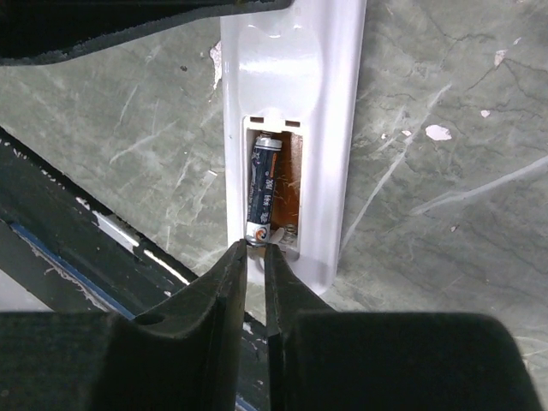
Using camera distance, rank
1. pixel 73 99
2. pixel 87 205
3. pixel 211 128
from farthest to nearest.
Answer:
pixel 87 205, pixel 73 99, pixel 211 128

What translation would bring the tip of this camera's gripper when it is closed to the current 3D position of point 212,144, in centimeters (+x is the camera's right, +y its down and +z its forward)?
(-2.0, -4.6, 1.9)

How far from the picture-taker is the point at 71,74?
0.18 m

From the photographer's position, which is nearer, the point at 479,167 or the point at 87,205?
the point at 479,167

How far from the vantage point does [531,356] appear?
15.2cm

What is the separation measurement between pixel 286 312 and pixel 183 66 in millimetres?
121

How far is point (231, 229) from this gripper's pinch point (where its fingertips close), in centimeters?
1.5

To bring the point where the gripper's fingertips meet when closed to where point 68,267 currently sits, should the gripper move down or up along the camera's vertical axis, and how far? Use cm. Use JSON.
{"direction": "down", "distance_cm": 2.4}

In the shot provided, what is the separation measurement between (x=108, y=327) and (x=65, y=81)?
0.20 meters

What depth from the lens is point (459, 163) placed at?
5.20 inches

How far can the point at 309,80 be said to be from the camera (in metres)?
0.12

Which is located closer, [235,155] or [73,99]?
[235,155]

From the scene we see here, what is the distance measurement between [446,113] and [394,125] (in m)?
0.02

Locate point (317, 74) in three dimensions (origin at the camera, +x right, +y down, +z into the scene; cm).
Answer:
(1.4, -4.3, 12.1)

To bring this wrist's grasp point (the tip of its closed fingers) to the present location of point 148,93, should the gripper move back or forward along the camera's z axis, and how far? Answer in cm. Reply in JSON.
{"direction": "forward", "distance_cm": 2.1}

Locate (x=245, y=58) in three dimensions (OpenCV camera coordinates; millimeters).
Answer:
(-10, -50, 126)

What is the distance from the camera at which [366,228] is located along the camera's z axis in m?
0.16

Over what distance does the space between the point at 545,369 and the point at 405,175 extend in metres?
0.10

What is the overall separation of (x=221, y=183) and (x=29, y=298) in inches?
8.63

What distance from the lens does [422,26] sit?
0.12 m

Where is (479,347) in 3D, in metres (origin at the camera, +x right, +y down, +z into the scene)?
(0.018, 0.012, 0.032)

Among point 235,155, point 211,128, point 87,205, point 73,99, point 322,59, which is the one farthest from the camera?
point 87,205

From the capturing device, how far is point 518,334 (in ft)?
0.49

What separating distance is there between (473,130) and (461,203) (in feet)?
0.09

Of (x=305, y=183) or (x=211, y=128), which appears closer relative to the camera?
(x=305, y=183)

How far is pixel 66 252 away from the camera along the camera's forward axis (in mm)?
248

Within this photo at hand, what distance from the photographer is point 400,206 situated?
0.483 ft
